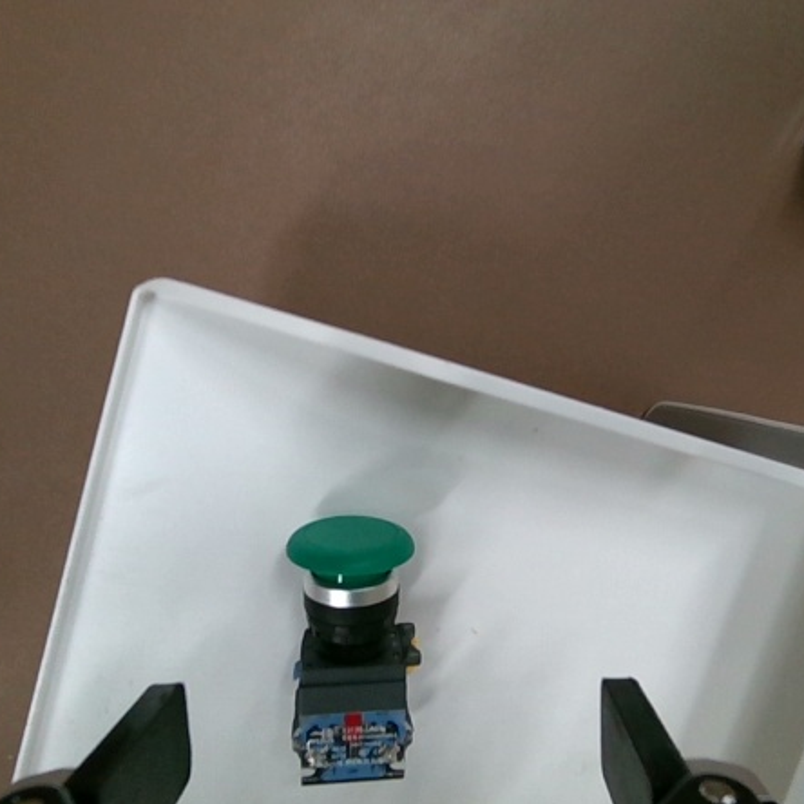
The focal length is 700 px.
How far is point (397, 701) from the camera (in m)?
0.217
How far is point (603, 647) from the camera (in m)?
0.267
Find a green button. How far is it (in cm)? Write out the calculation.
Position in the image: (346, 551)
Edge pixels: (287, 552), (413, 552)
Size in pixels = 413 - 287 = 126 px
Actual size: about 3.8 cm
Depth = focal length * actual size / size in pixels = 700 * 3.8 / 126 = 21.1 cm
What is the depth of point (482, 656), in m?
0.259
